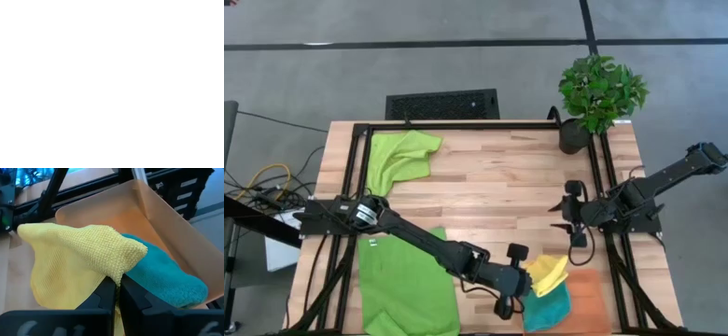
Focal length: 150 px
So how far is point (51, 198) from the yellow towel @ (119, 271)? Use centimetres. about 30.4 cm
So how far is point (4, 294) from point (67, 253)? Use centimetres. about 23.5 cm
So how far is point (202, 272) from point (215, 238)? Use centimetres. about 125.1 cm
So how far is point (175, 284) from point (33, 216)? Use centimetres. about 34.6 cm
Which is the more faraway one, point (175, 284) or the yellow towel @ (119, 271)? point (175, 284)
